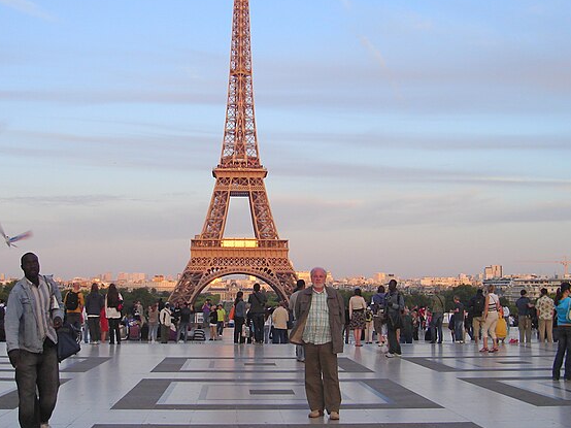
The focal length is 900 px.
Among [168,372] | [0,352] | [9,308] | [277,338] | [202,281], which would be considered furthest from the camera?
[202,281]

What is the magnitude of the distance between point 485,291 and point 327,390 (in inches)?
503

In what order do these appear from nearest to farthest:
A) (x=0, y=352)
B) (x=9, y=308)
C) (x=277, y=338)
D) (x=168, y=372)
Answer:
(x=9, y=308)
(x=168, y=372)
(x=0, y=352)
(x=277, y=338)

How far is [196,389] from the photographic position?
13582 mm

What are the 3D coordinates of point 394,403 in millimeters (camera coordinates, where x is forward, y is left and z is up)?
(12028, -1436, -2504)

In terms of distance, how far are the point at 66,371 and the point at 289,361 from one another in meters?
4.91

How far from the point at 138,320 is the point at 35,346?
22.9 metres

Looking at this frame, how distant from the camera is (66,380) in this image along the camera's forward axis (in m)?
14.7

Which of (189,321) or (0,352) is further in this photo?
(189,321)

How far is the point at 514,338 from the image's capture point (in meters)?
26.7

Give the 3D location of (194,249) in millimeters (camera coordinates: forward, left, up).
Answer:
(72449, 7338, -2814)

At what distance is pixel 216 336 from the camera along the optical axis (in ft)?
104

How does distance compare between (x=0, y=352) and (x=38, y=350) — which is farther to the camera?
(x=0, y=352)

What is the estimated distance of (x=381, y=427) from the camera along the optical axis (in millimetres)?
10062

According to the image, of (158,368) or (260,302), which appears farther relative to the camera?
(260,302)

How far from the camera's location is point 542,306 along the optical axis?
78.7 ft

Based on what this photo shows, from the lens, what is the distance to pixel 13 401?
1201 cm

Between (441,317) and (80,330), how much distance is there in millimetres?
10338

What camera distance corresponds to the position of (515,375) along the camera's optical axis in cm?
1566

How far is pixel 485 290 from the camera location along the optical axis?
22.7 metres

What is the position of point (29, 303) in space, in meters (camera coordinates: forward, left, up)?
(9.20, 2.62, -0.92)

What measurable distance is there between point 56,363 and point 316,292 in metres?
3.33

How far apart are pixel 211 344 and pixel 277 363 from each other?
692 centimetres
